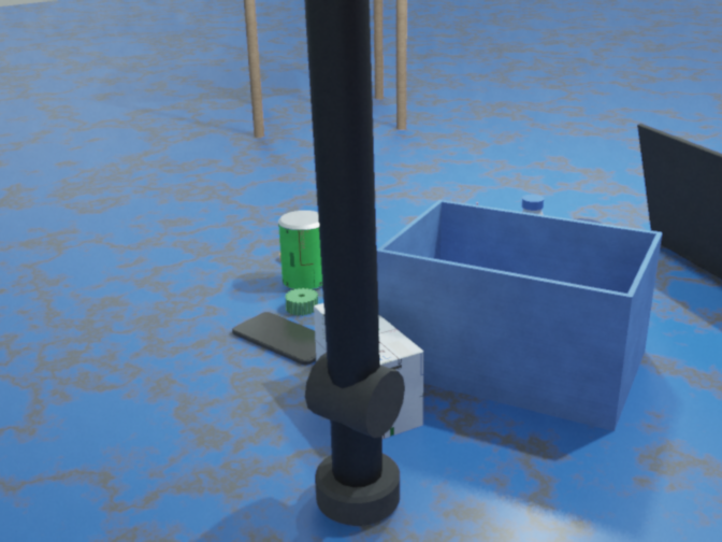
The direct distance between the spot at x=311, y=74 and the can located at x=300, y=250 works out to 615 millimeters.
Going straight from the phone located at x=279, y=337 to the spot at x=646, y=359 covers 491 millimeters.
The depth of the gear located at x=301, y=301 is 1178 millimeters.
